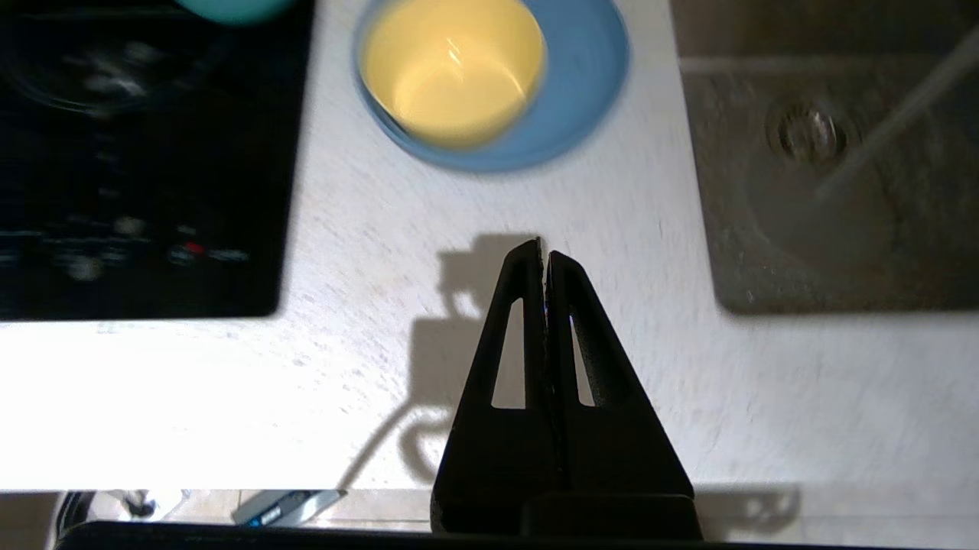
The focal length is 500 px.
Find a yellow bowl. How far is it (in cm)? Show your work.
Pixel: (453, 52)
Edge pixels: (360, 74), (542, 74)
Apparent span = 542 − 360 = 182 px
True span ≈ 12.0 cm
Depth = focal length × true span ÷ apparent span = 500 × 12.0 ÷ 182 = 33.0 cm
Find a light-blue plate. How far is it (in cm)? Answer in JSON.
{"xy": [583, 25], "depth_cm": 36.6}
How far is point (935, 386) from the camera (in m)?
0.302
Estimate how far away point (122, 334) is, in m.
0.317
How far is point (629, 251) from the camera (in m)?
0.327
